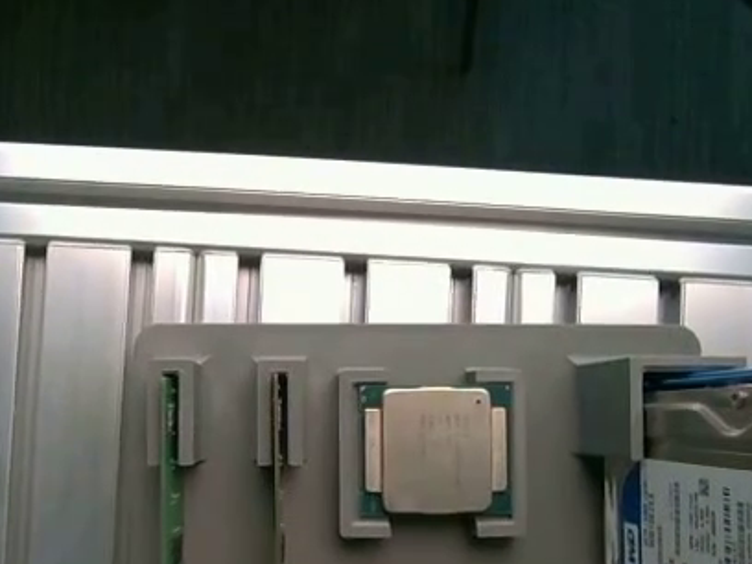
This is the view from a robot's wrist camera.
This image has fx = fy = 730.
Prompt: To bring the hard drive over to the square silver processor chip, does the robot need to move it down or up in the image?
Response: up

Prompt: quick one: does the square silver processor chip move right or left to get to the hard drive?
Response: right

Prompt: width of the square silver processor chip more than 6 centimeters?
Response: no

